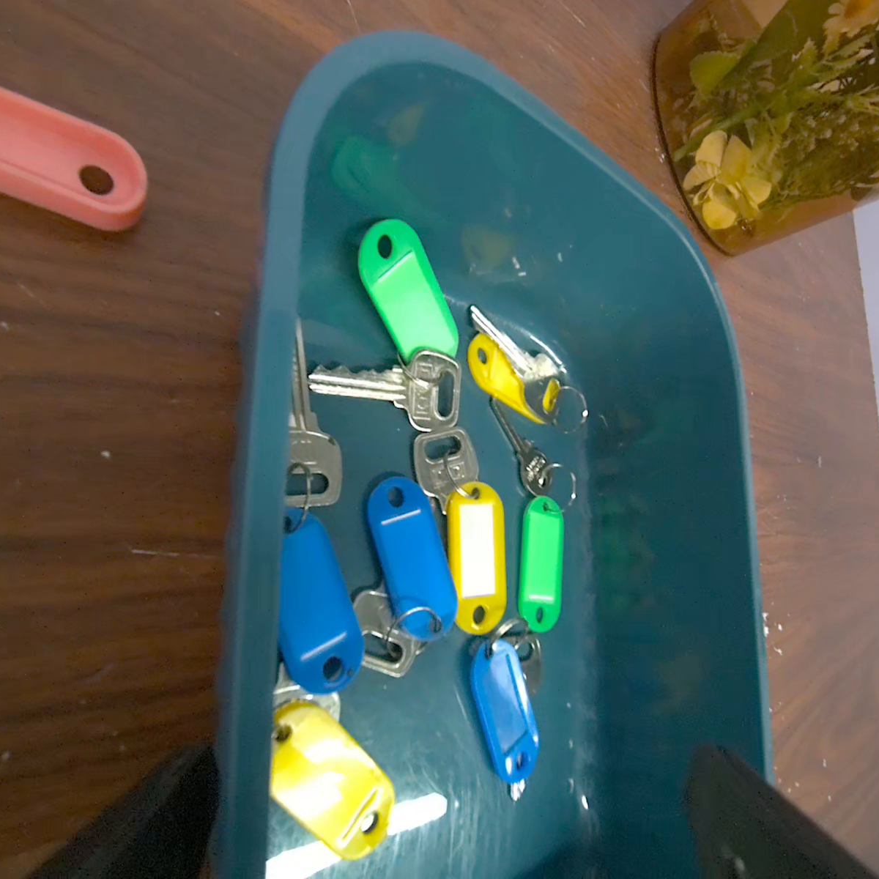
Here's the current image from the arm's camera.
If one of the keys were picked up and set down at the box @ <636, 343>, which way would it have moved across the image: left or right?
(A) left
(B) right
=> (B)
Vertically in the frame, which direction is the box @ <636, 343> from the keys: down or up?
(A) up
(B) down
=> (A)
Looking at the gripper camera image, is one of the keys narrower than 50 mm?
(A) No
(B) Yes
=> (B)
